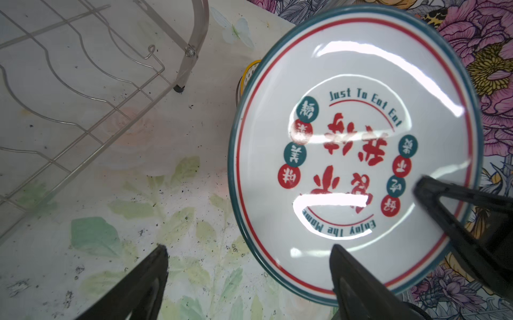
Looking at the image, how far left or right of the fingertips is the dish rack near [79, 74]?
Answer:
Left: 20.5cm
Quick check: fingertips to the dish rack near [79, 74], along the approach axis, how far?
Answer:
About 17.1cm
Is the dish rack near [79, 74] higher or lower than the gripper's aim point in the wrist camera, and by what distance?
Answer:
Up: 7.2cm
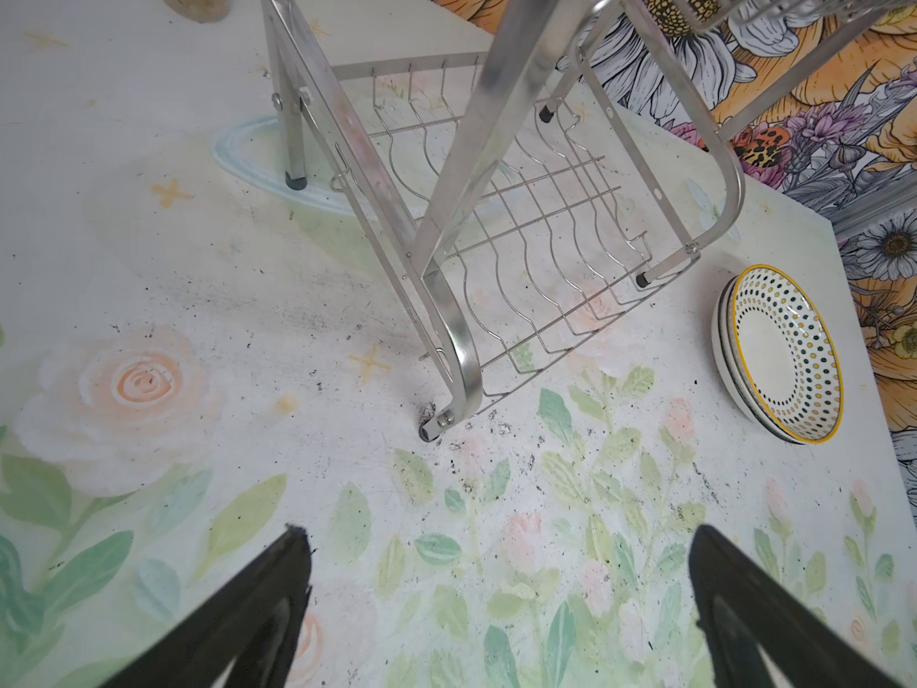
Looking at the image, how far left or right of the fingertips is the dish rack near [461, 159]?
Answer:
Left: 1.4cm
Quick check: fingertips to the dish rack, along the approach axis, how far?
Answer:
About 6.8cm
Is the dish rack higher or lower than the gripper's aim point in the wrist camera, and by what distance?
Answer:
Up: 7.9cm
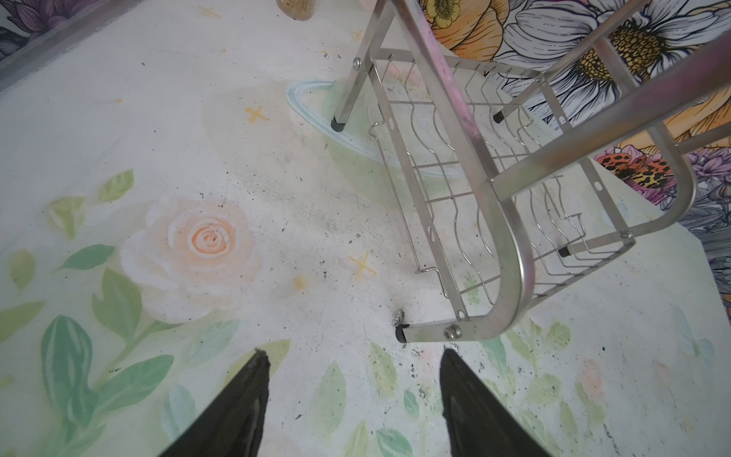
Looking at the image, how far left or right of the fingertips is the dish rack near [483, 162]?
Answer:
Right: 6.6cm
Quick check: fingertips to the dish rack, along the approach axis, how far?
Answer:
About 7.0cm
Is the dish rack higher or lower than the gripper's aim point in the wrist camera, and by what distance?
Answer:
Up: 5.3cm
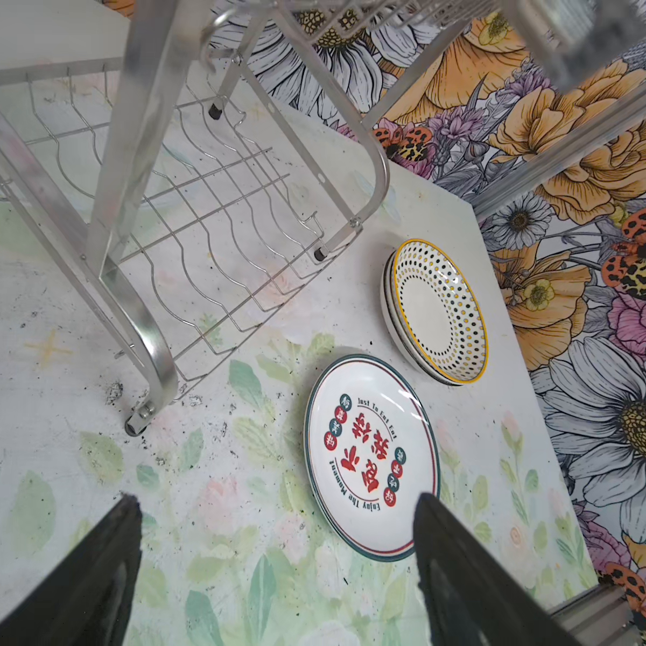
Looking at the image, how far left or right of the fingertips is the white plate near [370, 481]?
Answer:
Right: 9.6cm
Quick check: fingertips to the white plate near [370, 481], along the approach axis, how far?
Answer:
About 21.2cm
